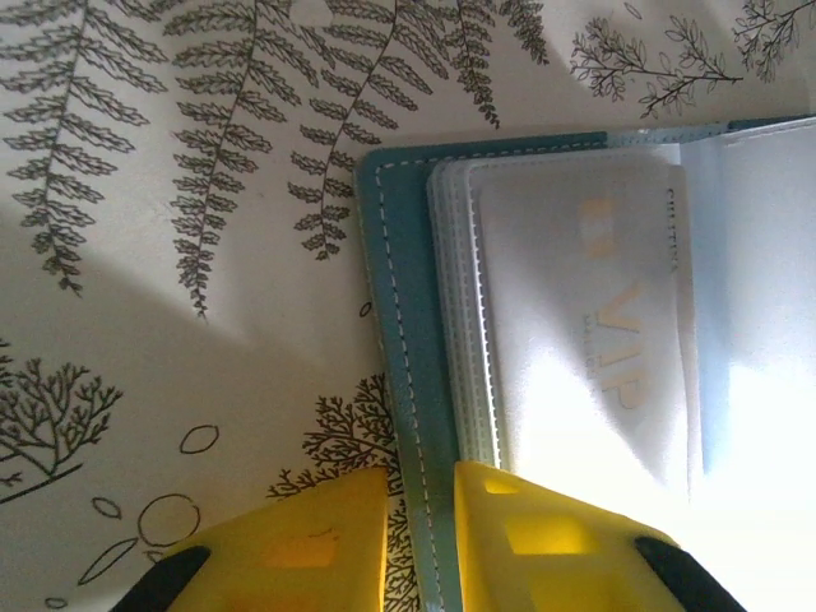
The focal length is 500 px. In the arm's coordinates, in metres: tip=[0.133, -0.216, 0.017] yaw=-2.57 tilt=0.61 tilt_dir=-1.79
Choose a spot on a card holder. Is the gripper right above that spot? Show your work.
Card holder: pixel (390, 281)
Going straight down, the gripper lands at: (421, 488)
Offset right in the picture ≈ -0.007 m
Offset up in the picture ≈ 0.039 m
Picture right, in the arm's axes = (cos(yaw), sin(yaw)) = (cos(-2.57), sin(-2.57)) = (-0.841, -0.541)
Picture up, in the arm's axes = (-sin(yaw), cos(yaw)) = (0.541, -0.841)
Move = offset right × picture right + offset up × picture up = -0.007 × (-0.841, -0.541) + 0.039 × (0.541, -0.841) = (0.027, -0.029) m
New position = tip + move = (0.133, -0.216) + (0.027, -0.029) = (0.160, -0.245) m
Distance to move = √(0.027² + (-0.029)²) = 0.040 m
Lined up (within 0.02 m)? 0.040 ≥ 0.02, so no
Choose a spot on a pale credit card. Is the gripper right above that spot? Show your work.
Pale credit card: pixel (599, 346)
Going straight down, the gripper lands at: (421, 488)
Offset right in the picture ≈ 0.036 m
Offset up in the picture ≈ 0.026 m
Picture right, in the arm's axes = (cos(yaw), sin(yaw)) = (cos(-2.57), sin(-2.57)) = (-0.841, -0.541)
Picture up, in the arm's axes = (-sin(yaw), cos(yaw)) = (0.541, -0.841)
Move = offset right × picture right + offset up × picture up = 0.036 × (-0.841, -0.541) + 0.026 × (0.541, -0.841) = (-0.016, -0.041) m
New position = tip + move = (0.133, -0.216) + (-0.016, -0.041) = (0.117, -0.257) m
Distance to move = √((-0.016)² + (-0.041)²) = 0.044 m
Lined up (within 0.02 m)? 0.044 ≥ 0.02, so no
